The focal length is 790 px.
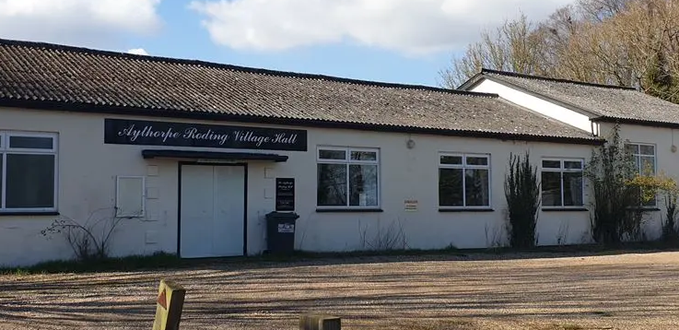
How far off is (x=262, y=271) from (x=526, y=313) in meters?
5.75

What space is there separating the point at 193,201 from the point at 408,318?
8.54 meters

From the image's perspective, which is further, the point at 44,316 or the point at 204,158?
the point at 204,158

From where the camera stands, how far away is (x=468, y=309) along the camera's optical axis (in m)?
9.51

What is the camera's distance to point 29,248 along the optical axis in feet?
46.9

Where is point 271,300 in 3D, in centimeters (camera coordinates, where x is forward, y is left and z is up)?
(1022, 88, -174)

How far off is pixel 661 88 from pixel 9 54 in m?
26.6

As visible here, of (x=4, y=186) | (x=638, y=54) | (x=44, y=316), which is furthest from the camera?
(x=638, y=54)

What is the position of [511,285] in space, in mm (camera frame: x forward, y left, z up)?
(12135, -2603, -1819)

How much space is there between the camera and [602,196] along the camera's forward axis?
22414 mm

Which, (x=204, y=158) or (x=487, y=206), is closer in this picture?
(x=204, y=158)

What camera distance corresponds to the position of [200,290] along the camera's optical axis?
11070mm

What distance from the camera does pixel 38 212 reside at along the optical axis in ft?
47.5

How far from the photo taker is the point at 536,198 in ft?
68.9

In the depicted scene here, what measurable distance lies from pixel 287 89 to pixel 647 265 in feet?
31.4

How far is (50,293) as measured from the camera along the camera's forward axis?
417 inches

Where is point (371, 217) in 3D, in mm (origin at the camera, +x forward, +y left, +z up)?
(18665, -751, -1221)

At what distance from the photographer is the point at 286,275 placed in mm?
13160

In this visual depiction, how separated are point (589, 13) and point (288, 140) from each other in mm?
28168

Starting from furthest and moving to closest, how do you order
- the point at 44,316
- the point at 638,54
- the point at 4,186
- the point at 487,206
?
the point at 638,54 > the point at 487,206 > the point at 4,186 > the point at 44,316

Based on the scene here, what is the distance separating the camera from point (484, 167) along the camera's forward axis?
20.6 meters

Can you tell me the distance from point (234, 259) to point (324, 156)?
136 inches

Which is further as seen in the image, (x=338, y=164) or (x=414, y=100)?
(x=414, y=100)
